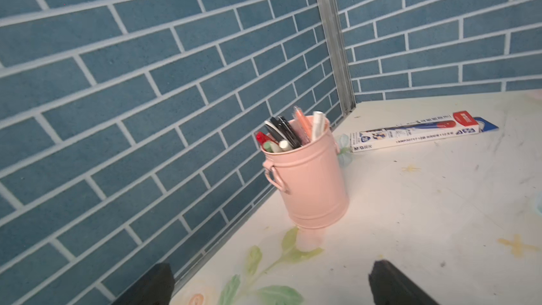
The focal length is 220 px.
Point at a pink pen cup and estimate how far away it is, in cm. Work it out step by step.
Location: (306, 171)
Edge pixels: (281, 194), (339, 166)
Size in the image = √((339 - 281)² + (194 - 166)²) = 64 px
Physical size ≈ 8.0 cm
Distance = focal length · physical size / size in the image = 220 · 8.0 / 64 = 27.5 cm
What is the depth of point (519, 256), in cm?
18.1
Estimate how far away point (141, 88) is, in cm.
29.9
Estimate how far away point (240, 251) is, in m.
0.30
